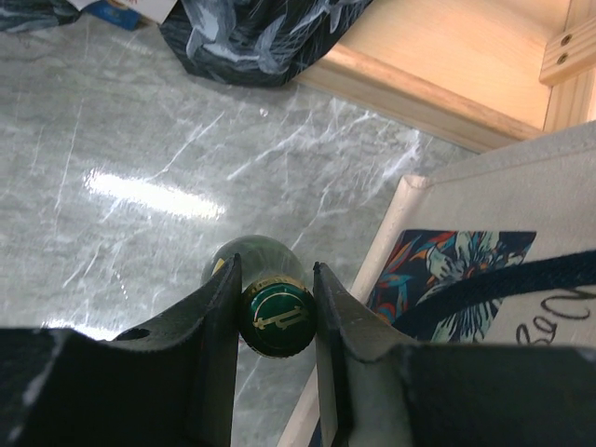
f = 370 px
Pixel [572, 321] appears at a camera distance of 14 centimeters.
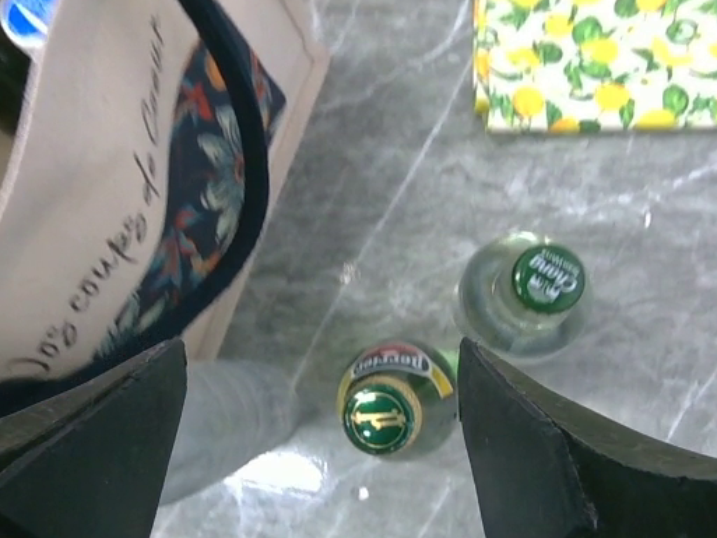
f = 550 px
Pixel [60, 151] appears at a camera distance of 17 centimeters.
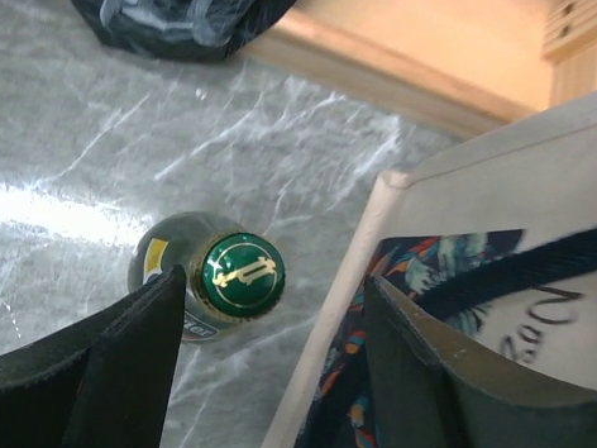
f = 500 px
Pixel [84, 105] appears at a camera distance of 31 centimeters.
